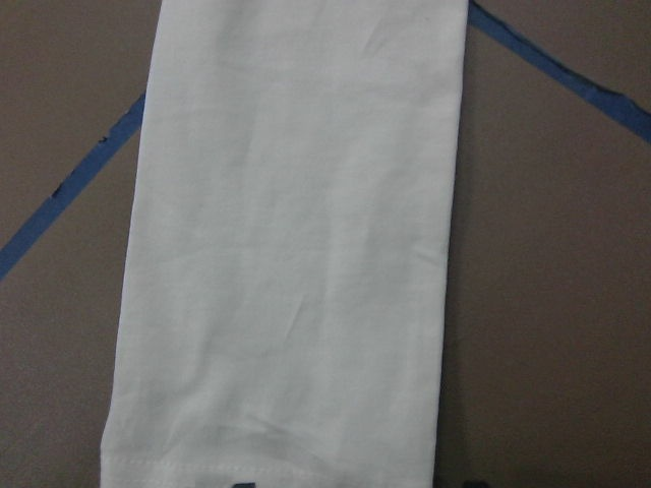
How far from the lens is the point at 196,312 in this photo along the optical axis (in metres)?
0.173

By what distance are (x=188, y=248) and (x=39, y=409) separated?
8.7cm

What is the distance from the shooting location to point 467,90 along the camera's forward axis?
6.94 inches

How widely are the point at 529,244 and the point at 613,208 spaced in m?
0.031

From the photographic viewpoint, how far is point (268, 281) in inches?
6.76

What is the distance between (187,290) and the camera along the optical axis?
175 mm

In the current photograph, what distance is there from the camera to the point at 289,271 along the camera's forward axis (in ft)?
0.562

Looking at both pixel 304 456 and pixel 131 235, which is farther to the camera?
pixel 131 235

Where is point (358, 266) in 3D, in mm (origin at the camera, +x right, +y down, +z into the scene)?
(11, 7, 167)

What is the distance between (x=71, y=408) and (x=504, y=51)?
0.213 meters

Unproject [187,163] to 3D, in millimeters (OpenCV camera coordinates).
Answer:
(-54, -33, 185)

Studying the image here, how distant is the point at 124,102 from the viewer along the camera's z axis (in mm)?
200

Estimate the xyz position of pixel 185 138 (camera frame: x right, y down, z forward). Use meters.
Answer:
(-0.056, -0.043, 0.187)

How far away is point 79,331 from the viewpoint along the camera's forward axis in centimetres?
18.6

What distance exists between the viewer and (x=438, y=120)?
0.571ft

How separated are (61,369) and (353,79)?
0.160 meters

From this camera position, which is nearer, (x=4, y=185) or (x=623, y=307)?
(x=623, y=307)

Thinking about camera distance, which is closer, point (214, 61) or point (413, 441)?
point (413, 441)

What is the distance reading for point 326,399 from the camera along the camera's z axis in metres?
0.161

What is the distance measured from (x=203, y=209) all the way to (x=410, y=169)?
0.079 m

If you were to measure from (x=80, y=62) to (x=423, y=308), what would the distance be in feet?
0.590
